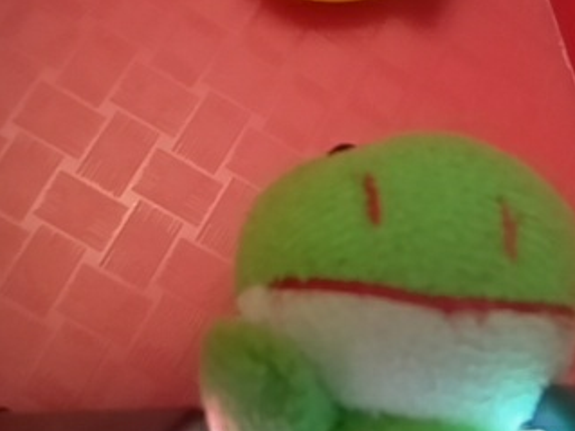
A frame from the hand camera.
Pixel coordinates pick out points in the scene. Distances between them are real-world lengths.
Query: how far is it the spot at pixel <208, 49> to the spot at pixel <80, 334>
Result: 3.8 cm.
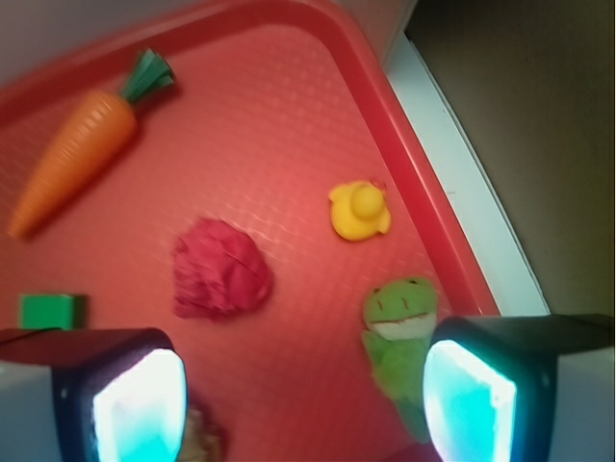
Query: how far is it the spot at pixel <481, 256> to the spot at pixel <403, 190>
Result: 6.3 cm.
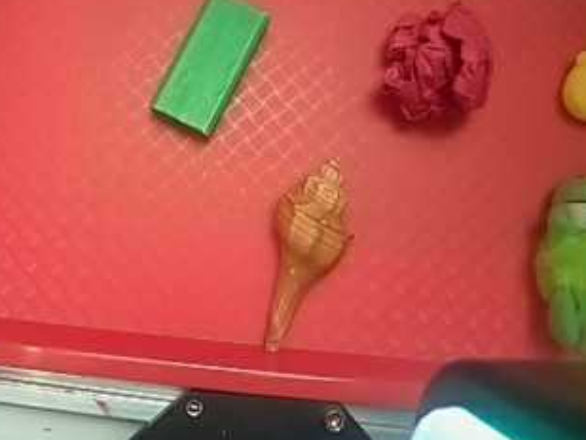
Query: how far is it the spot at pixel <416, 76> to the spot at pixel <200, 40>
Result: 9.1 cm.
